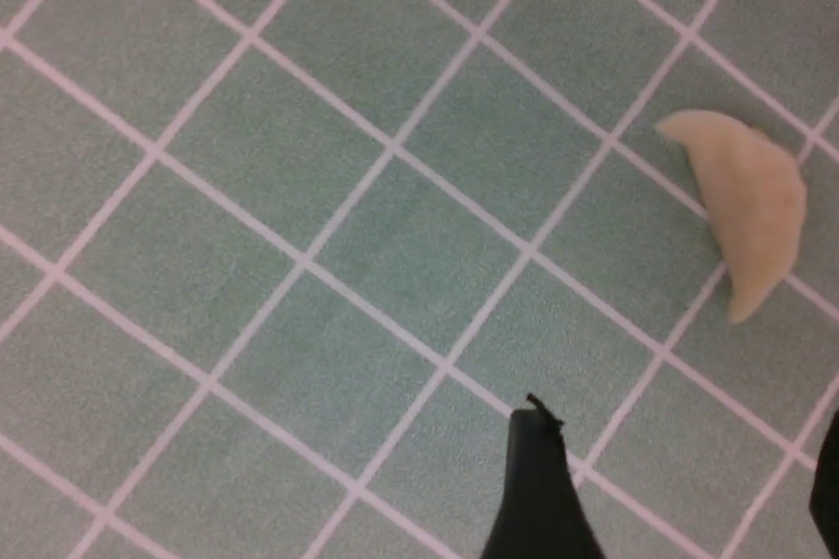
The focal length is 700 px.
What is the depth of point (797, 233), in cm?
19.0
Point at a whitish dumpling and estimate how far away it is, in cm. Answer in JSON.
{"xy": [752, 188], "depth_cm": 18.5}
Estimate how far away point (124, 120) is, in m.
0.185
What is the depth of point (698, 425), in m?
0.199
